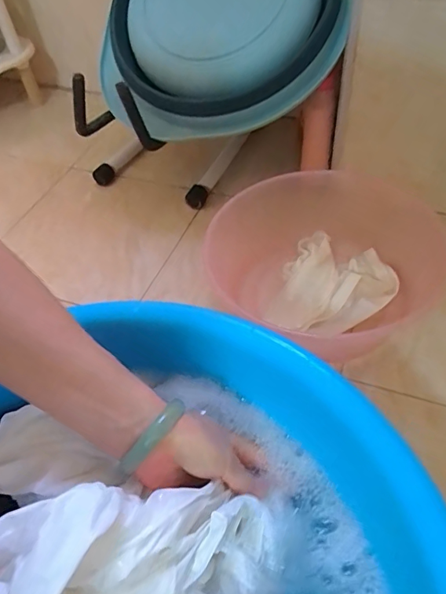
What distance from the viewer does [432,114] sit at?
1.965 ft

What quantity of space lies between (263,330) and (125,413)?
0.133 metres

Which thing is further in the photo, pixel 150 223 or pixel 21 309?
pixel 150 223

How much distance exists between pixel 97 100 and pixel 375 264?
0.762 metres

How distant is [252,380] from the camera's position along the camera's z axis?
0.383m

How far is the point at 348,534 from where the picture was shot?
0.331 meters

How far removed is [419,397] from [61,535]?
0.418 metres

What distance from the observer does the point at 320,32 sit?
58.6 centimetres

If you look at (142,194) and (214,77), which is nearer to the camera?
(214,77)

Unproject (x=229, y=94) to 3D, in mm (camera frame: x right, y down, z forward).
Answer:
(10, -282, 632)

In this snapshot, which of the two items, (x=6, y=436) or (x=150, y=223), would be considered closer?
(x=6, y=436)

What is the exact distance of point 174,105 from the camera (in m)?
0.643

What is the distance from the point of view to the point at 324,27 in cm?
57.7

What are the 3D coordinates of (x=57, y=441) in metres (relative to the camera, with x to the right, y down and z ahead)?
(-0.131, 0.115, 0.344)

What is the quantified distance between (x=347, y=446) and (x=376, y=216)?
0.411 metres

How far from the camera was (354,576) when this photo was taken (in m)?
0.315

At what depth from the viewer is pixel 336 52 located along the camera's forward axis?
1.854 ft

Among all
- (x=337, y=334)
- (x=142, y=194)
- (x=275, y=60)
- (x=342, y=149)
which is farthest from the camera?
(x=142, y=194)

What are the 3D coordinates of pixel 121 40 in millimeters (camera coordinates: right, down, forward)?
(-149, -377, 675)

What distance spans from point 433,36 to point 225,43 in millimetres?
313

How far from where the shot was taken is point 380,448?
298 mm

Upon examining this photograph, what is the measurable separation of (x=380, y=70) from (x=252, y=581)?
1.945 ft

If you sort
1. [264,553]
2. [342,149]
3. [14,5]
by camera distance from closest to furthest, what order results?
[264,553], [342,149], [14,5]
